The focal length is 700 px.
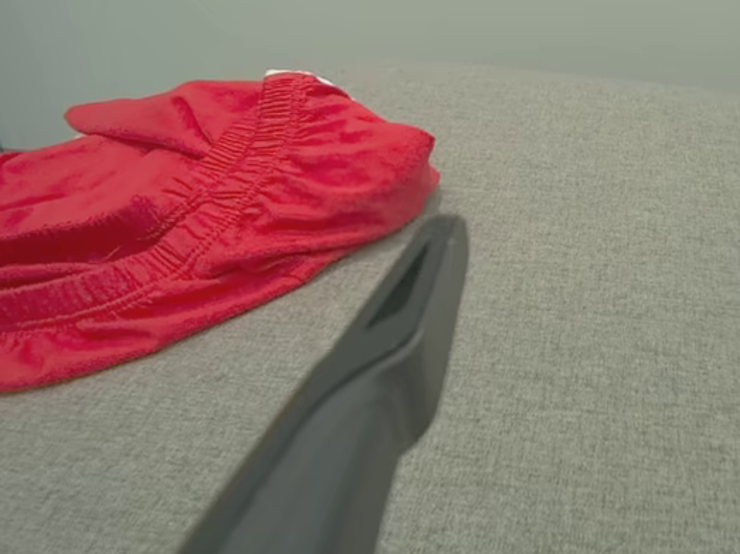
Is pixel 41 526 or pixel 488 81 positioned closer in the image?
pixel 41 526

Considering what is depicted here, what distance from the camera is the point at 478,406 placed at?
23.1 cm

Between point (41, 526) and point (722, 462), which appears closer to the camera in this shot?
point (722, 462)

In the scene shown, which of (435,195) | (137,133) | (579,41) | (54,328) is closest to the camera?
(54,328)

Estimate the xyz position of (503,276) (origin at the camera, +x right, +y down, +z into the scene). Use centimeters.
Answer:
(5.2, 0.0, 27.4)

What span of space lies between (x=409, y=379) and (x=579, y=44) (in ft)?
2.366

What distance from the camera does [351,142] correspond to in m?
0.297

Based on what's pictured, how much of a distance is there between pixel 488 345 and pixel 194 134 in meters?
0.171

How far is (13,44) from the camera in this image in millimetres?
948

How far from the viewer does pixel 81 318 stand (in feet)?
0.930

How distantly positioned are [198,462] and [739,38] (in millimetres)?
678

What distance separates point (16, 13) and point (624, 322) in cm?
89.8

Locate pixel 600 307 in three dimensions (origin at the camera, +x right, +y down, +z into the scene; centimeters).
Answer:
(8.5, 1.3, 25.3)

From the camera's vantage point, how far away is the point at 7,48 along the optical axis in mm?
953

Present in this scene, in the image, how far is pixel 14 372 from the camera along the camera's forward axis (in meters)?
0.277

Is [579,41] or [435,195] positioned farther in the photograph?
[579,41]

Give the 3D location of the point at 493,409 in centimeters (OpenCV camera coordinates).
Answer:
(4.0, 4.3, 22.9)

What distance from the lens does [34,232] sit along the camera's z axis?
0.295m

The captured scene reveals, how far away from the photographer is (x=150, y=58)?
0.903m

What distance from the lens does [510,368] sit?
0.787 ft

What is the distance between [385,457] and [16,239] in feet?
0.818

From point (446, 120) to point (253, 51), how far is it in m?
0.528

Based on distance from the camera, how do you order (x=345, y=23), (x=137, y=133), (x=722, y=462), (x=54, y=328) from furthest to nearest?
(x=345, y=23)
(x=137, y=133)
(x=54, y=328)
(x=722, y=462)
